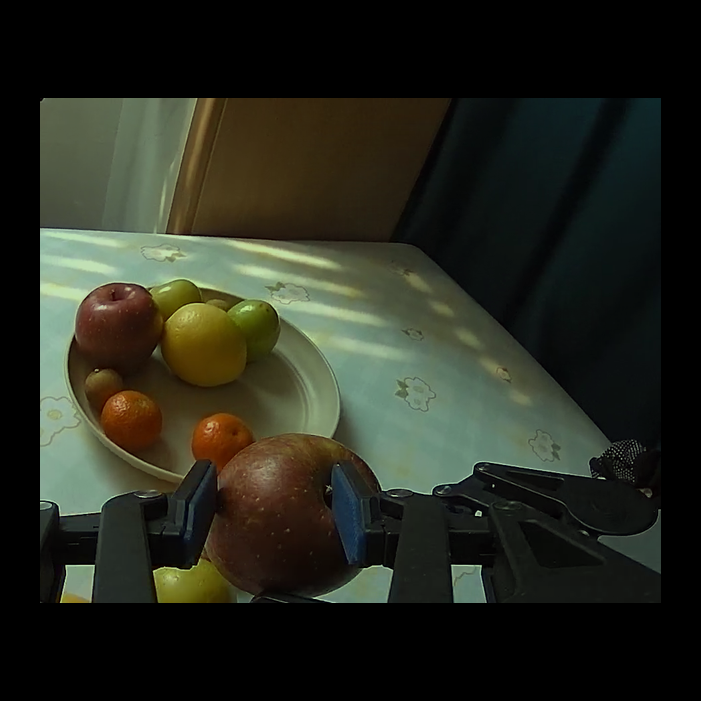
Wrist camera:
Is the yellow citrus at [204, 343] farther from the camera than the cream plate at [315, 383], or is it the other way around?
the cream plate
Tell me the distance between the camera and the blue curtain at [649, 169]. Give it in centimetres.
about 51.3 cm
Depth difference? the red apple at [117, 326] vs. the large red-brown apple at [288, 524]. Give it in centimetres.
about 14.4 cm
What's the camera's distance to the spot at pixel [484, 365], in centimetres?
about 54.2 cm
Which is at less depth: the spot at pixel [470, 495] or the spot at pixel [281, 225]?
the spot at pixel [470, 495]
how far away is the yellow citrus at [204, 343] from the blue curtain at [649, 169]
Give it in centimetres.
about 55.8 cm
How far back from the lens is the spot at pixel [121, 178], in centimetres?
about 91.0 cm
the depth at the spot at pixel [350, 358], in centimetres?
about 45.4 cm
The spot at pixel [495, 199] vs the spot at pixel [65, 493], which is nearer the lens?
the spot at pixel [65, 493]
